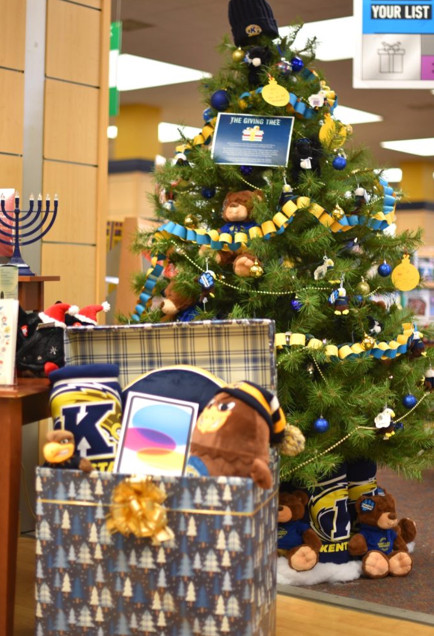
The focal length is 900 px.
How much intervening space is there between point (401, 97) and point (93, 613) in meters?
8.89

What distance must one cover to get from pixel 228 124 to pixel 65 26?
3.64 ft

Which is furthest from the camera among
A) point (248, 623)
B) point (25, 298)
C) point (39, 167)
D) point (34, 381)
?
point (39, 167)

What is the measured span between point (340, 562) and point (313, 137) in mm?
1471

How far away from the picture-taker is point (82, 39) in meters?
3.83

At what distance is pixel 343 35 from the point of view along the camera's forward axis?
7.92m

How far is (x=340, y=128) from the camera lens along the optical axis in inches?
122

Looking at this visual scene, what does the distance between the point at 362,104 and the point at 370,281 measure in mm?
7881

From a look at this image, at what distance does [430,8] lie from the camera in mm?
4254

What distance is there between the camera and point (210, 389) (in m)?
2.28

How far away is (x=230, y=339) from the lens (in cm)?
231

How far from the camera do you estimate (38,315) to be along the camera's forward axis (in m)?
2.60

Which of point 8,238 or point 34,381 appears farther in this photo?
point 8,238

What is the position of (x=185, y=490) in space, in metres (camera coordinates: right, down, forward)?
(-0.07, 0.39, 2.03)

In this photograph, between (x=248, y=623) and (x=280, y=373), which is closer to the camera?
(x=248, y=623)

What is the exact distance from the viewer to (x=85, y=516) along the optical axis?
2.09m

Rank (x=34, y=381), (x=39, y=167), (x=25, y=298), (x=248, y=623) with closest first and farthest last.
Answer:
(x=248, y=623) → (x=34, y=381) → (x=25, y=298) → (x=39, y=167)

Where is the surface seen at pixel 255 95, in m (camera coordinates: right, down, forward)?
(0.13, -0.77, 3.09)

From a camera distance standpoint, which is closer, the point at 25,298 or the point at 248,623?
the point at 248,623

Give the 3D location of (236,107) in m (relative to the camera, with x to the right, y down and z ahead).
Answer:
(0.07, -0.74, 3.14)

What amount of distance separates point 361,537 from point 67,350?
51.9 inches

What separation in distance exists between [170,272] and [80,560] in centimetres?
140

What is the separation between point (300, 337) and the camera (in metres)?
2.87
